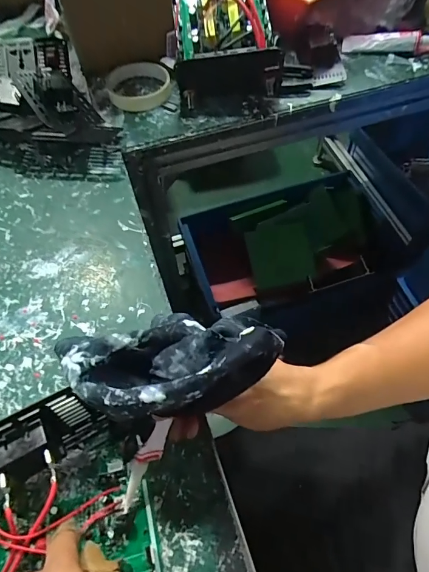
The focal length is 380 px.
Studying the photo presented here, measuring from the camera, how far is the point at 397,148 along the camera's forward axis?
1310 millimetres

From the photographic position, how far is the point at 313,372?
297mm

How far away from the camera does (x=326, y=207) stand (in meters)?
1.041

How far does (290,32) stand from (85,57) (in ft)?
0.995

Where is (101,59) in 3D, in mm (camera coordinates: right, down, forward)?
(-159, -320, 533)

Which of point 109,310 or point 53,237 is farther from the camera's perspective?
point 53,237

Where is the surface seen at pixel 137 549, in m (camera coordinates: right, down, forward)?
(-0.053, 0.181, 0.259)

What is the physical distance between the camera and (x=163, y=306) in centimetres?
36.0

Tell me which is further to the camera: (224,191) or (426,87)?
(224,191)

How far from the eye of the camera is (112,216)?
1.355ft

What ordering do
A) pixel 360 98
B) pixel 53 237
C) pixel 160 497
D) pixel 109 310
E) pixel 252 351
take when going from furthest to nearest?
pixel 360 98
pixel 53 237
pixel 109 310
pixel 160 497
pixel 252 351

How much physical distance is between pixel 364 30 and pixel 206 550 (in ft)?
2.286

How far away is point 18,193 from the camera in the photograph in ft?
1.411

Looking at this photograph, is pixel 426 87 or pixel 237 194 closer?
pixel 426 87

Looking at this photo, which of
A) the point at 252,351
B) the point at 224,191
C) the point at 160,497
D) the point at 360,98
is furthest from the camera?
the point at 224,191

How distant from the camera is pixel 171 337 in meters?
0.251

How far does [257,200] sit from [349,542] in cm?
82.1

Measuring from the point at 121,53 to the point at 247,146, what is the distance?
0.221 m

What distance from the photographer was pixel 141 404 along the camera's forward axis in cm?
21.0

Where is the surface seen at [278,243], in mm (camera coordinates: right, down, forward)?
(171, -114, 1007)

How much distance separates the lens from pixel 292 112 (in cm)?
49.7

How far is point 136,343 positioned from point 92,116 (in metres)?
0.357

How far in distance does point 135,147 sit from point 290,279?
643 mm
